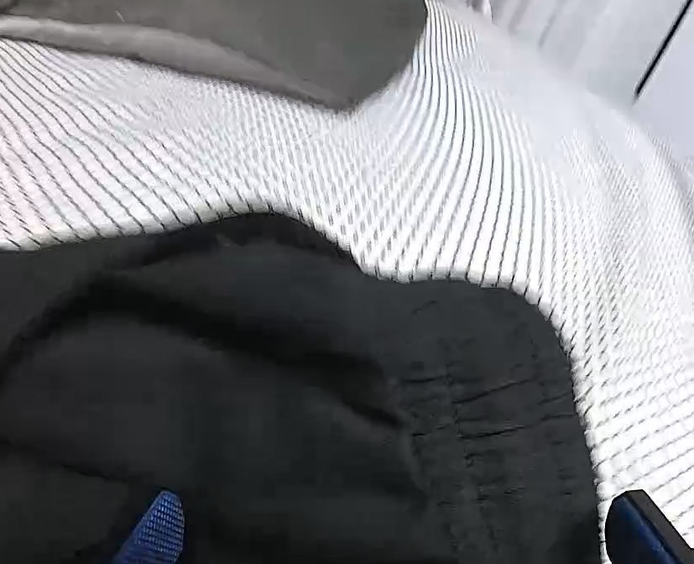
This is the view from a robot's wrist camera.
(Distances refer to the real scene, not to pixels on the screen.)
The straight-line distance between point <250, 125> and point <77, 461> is 27.8 cm.
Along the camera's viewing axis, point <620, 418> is 24.2 cm out.
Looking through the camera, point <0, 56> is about 40.1 cm away.
